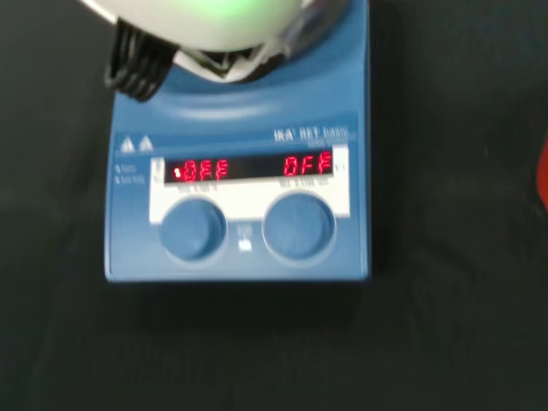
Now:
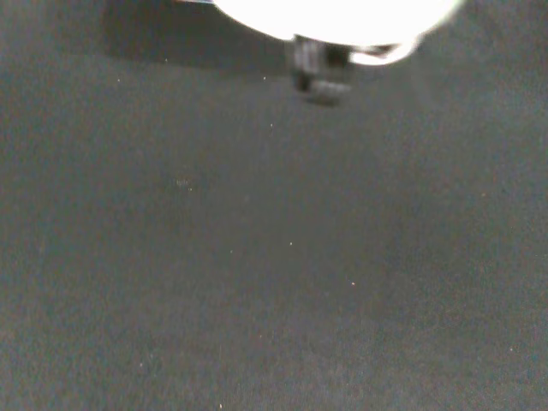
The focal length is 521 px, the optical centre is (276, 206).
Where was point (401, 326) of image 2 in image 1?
out of view
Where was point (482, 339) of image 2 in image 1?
out of view
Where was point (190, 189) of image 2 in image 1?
out of view
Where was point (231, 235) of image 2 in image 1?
out of view
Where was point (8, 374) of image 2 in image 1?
out of view
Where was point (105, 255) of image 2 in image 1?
out of view
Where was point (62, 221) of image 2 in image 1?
out of view
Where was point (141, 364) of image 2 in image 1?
out of view
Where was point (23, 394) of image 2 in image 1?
out of view
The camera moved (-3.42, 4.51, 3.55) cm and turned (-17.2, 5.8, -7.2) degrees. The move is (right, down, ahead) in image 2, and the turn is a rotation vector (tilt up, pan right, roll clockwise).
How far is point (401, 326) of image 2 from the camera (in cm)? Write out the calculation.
Same point in image 1: out of view, so can't triangulate
Depth by eye ≈ 25.3 cm
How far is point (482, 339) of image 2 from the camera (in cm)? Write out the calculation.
Same point in image 1: out of view, so can't triangulate
Depth by eye ≈ 24.9 cm
